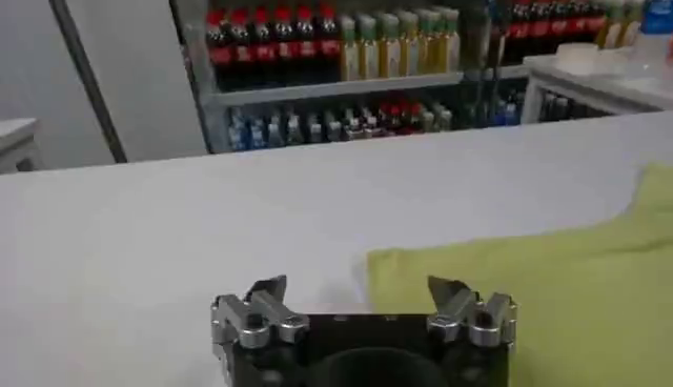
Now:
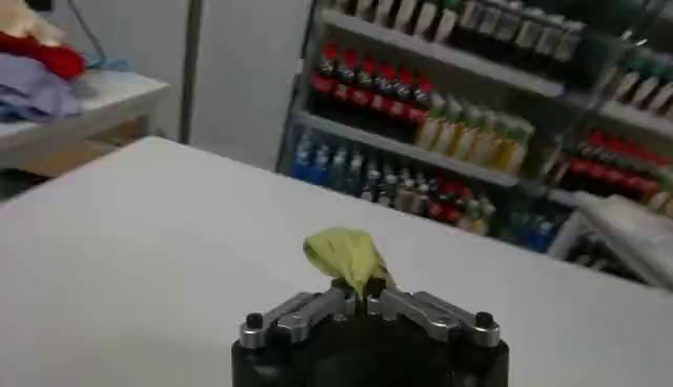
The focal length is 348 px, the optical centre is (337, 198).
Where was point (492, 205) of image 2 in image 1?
[448, 110]
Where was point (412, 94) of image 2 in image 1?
[318, 27]
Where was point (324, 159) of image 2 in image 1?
[260, 133]
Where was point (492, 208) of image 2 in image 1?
[449, 113]
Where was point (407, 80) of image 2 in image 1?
[308, 15]
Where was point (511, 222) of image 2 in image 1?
[472, 118]
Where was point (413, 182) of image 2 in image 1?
[360, 119]
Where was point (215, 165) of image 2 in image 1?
[79, 178]
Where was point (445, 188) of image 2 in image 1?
[393, 112]
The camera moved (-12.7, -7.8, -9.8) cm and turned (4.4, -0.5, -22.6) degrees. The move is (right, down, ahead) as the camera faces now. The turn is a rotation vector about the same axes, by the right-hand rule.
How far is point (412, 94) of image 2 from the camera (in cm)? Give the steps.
In image 1: (318, 27)
Lens distortion: small
Corrected for the turn = (318, 27) rotated by (-4.4, 0.5, 22.6) degrees = (381, 65)
Parallax in x = 381 - 412 = -31 px
Pixels from centre = 381 - 337 = 44 px
Depth = (focal length * move right - pixels from centre * move ahead) / parallax = (348 * (-12.7) - 44 * (-9.8)) / (-31) = (-4419.6 - (-431.2)) / (-31) = -3988.4 / (-31) = 128.7 cm
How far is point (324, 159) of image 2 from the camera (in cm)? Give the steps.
In image 1: (260, 133)
Lens distortion: small
Corrected for the turn = (260, 133) rotated by (-4.4, 0.5, 22.6) degrees = (289, 136)
Parallax in x = 289 - 324 = -35 px
Pixels from centre = 289 - 337 = -48 px
Depth = (focal length * move right - pixels from centre * move ahead) / parallax = (348 * (-12.7) - (-48) * (-9.8)) / (-35) = (-4419.6 - 470.4) / (-35) = -4890 / (-35) = 139.7 cm
